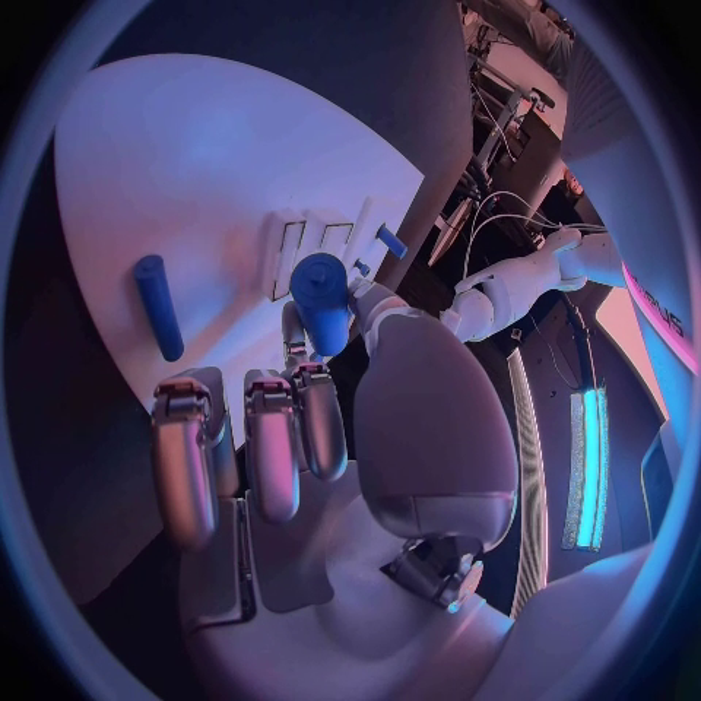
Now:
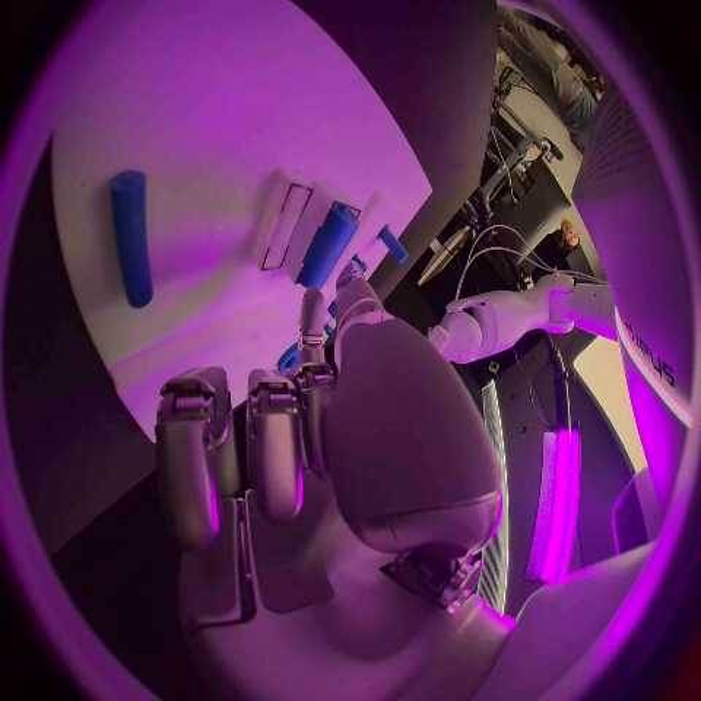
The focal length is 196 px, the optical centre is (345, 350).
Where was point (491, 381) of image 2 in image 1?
[515, 349]
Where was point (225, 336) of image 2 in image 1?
[248, 363]
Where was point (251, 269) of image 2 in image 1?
[264, 303]
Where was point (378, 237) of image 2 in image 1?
[377, 237]
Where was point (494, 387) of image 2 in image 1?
[519, 355]
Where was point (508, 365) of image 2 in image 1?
[531, 330]
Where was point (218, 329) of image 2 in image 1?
[241, 358]
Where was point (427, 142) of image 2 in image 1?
[409, 135]
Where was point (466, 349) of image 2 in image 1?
[480, 327]
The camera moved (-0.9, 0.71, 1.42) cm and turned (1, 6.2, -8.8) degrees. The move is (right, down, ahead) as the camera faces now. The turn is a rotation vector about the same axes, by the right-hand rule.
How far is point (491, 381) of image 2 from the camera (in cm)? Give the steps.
Match in image 1: (515, 349)
Lens distortion: too large to triangulate
Depth by eye ≈ 249.1 cm
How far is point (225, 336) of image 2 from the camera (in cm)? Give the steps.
Match in image 1: (248, 363)
Lens distortion: too large to triangulate
Depth by eye ≈ 16.4 cm
